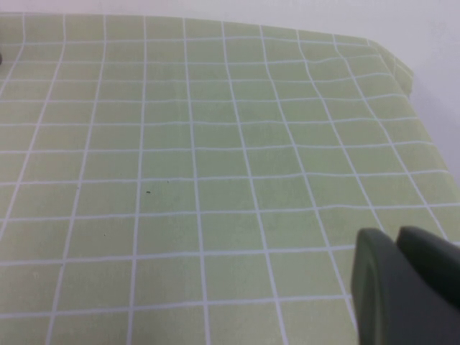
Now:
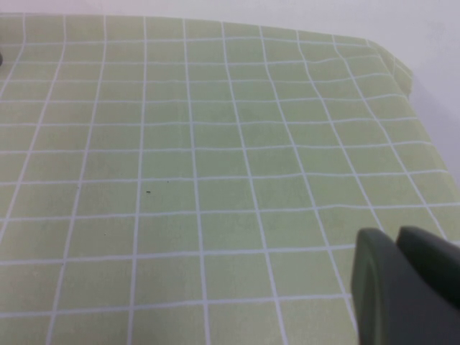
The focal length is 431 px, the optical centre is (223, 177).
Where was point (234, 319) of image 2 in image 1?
[234, 320]
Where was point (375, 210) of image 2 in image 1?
[376, 210]
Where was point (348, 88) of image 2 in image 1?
[348, 87]
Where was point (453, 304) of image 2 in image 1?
on the gripper
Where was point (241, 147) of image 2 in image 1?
[242, 147]
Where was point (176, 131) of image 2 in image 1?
[176, 131]
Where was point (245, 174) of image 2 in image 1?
[245, 174]
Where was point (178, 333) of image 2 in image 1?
[178, 334]
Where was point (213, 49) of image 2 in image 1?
[213, 49]
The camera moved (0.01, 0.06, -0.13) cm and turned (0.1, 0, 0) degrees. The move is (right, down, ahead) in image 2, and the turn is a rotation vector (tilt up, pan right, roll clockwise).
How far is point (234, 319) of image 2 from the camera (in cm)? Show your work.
Same point in image 1: (234, 320)
Lens distortion: small
Corrected for the turn = (234, 320) rotated by (-0.1, 0, 0) degrees = (234, 321)
Shift in y = 321 - 319 = 2 px, too small to triangulate
Estimated depth ~ 28.1 cm
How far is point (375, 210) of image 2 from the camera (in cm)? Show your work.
Same point in image 1: (376, 210)
Lens distortion: small
Corrected for the turn = (376, 210) rotated by (-0.1, 0, 0) degrees = (376, 211)
Shift in x = 376 - 375 = 1 px, too small to triangulate
Estimated depth ~ 36.1 cm
